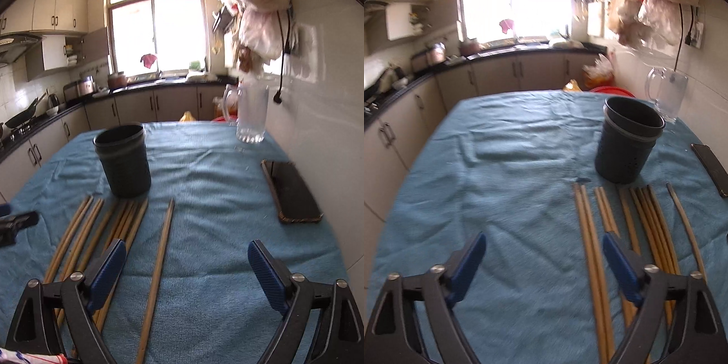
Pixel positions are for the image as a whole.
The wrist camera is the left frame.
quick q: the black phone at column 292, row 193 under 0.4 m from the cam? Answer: yes
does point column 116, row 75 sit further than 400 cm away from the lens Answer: no
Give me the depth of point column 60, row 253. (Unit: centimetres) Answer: I'd say 18.8 cm.
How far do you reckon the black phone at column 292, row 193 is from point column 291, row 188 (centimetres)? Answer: I get 1.4 cm.
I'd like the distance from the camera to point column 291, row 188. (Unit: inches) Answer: The camera is 10.0 in from point column 291, row 188.
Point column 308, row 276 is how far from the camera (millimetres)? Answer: Its depth is about 139 mm.
